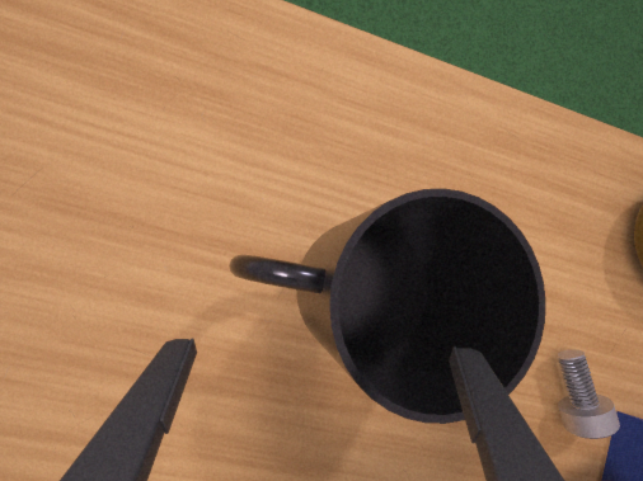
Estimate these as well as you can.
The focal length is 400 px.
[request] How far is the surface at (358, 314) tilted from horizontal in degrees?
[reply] 0°
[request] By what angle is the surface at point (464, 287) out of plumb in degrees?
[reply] 0°
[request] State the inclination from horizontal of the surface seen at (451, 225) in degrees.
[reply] 90°
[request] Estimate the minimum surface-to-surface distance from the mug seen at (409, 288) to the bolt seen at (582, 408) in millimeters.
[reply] 87 millimetres
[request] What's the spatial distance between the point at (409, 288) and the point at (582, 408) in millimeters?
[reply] 128 millimetres
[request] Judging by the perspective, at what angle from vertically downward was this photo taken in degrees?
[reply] 11°
